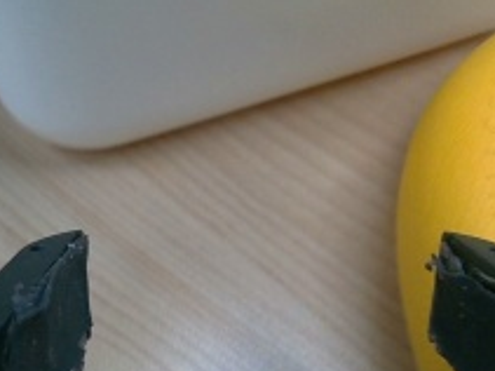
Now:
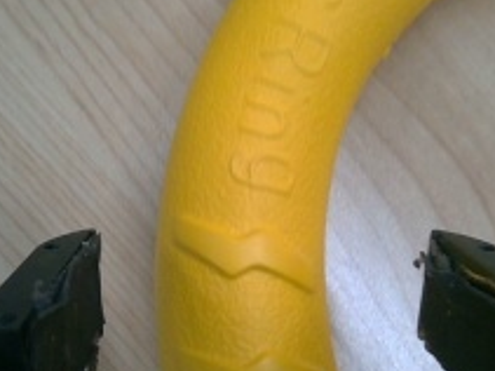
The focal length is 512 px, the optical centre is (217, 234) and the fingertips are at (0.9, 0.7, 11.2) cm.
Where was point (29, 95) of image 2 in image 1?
[213, 266]
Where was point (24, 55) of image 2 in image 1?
[201, 234]
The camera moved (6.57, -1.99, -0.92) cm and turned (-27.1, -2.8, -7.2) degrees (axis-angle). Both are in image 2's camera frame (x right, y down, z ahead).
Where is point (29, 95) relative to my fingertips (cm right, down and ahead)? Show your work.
Match in image 1: (213, 266)
Lens distortion: small
Without the rotation = (213, 266) rotated by (27.1, 2.8, 7.2) degrees = (251, 13)
Shift in x = 251 - 29 = 222 px
Pixels from centre = 251 - 217 = 34 px
Depth = (focal length · move right - pixels from centre · move ahead) / shift = (512 · 6.57 - 34 · (-0.92)) / 222 = (3363.84 - (-31.28)) / 222 = 3395.12 / 222 = 15.3 cm
Right of the camera = (x - centre x) · depth / focal length = (29 - 217) · 15.3 / 512 = -5.6 cm
Down from the camera = (y - centre y) · depth / focal length = (95 - 234) · 15.3 / 512 = -4.2 cm
Offset = (right, down, depth) - fingertips = (-5.6, -4.2, 15.3) - (0.9, 0.7, 11.2) = (-6.5, -4.9, 4.1) cm
Between the fingers? no
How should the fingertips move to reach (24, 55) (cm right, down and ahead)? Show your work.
Match in image 1: (201, 234)
Lens distortion: small
Without the rotation = (201, 234) rotated by (27.1, 2.8, 7.2) degrees = (243, -28)
Shift in x = 243 - 24 = 219 px
Pixels from centre = 243 - 217 = 26 px
Depth = (focal length · move right - pixels from centre · move ahead) / shift = (512 · 6.57 - 26 · (-0.92)) / 219 = (3363.84 - (-23.92)) / 219 = 3387.76 / 219 = 15.5 cm
Right of the camera = (x - centre x) · depth / focal length = (24 - 217) · 15.5 / 512 = -5.8 cm
Down from the camera = (y - centre y) · depth / focal length = (55 - 234) · 15.5 / 512 = -5.4 cm
Offset = (right, down, depth) - fingertips = (-5.8, -5.4, 15.5) - (0.9, 0.7, 11.2) = (-6.7, -6.1, 4.3) cm
Between the fingers? no
